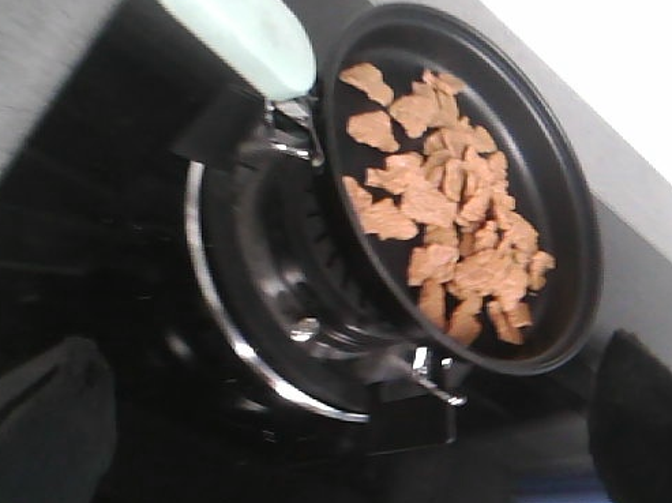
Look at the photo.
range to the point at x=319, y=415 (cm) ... 29
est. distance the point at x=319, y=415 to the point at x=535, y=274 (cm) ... 12
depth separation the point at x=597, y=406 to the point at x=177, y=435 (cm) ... 15
